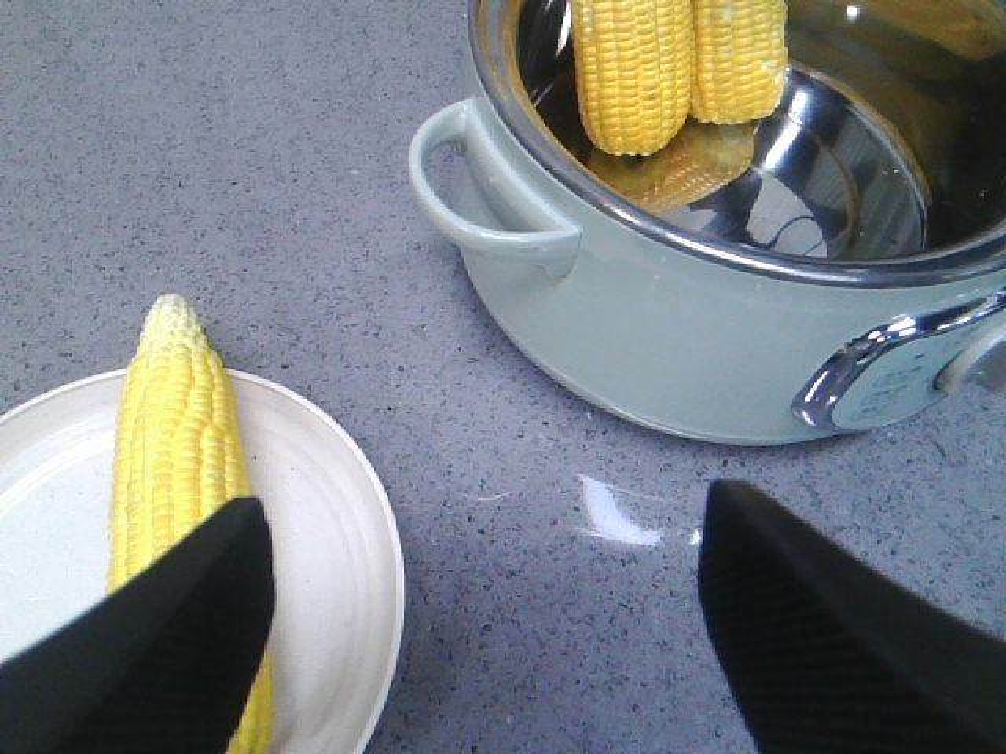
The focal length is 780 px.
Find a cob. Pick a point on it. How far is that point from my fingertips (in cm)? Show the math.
Where the fingertips would meet: pixel (488, 539), depth: about 12.0 cm
Cob: pixel (631, 43), depth: about 32.1 cm
Ahead = object depth - fingertip depth = 32.1 - 12.0 = 20.1 cm
Right of the fingertips: about 5.9 cm
Down from the fingertips: about -15.4 cm
Straight-line distance = sqrt(ahead^2 + right^2 + down^2) = sqrt(20.1^2 + 5.9^2 + (-15.4)^2) = 26.0 cm
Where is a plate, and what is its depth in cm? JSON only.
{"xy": [340, 572], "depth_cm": 30.3}
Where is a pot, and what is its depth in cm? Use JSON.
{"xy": [822, 297], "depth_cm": 24.0}
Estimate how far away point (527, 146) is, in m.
0.26
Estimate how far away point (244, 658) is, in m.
0.10
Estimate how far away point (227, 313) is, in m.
0.38
